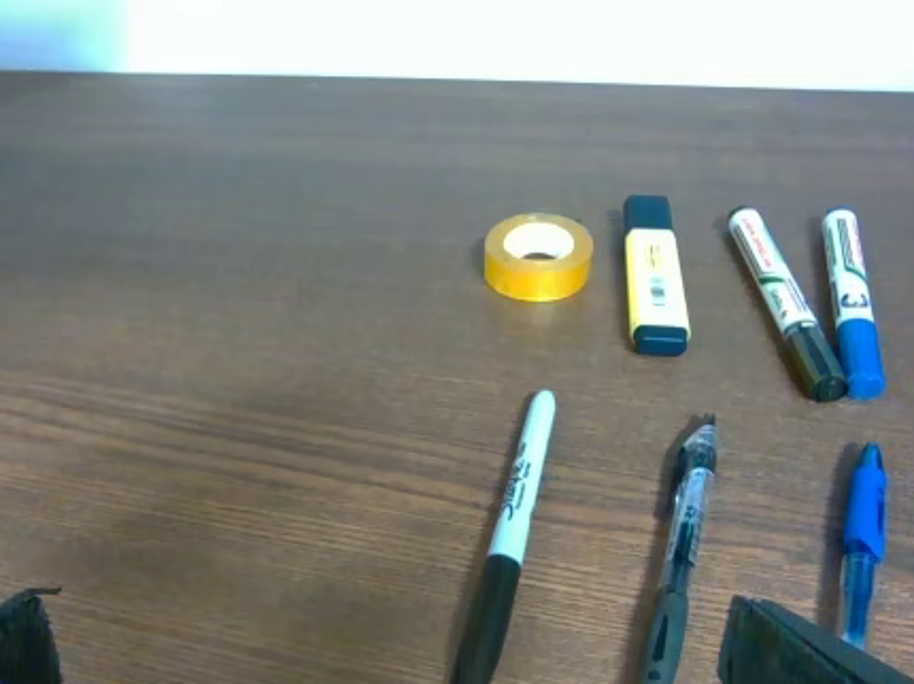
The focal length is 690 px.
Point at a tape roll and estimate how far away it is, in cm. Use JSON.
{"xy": [540, 245], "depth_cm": 36.0}
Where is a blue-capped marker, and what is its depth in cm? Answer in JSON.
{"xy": [857, 332], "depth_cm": 30.1}
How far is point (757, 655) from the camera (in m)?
0.09
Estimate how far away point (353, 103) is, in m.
0.55
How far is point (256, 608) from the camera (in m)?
0.24
